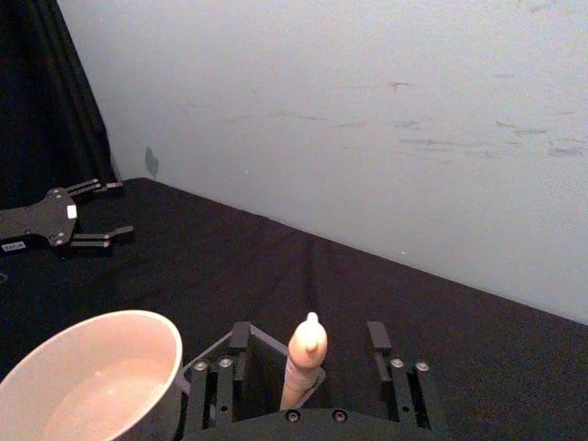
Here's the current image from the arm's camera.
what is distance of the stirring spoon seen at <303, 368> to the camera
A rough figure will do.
0.16 metres
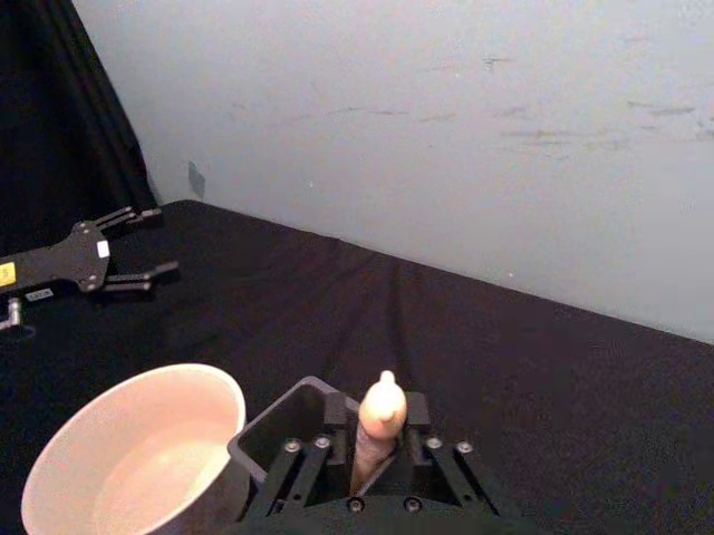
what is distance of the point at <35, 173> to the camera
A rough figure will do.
0.86 metres
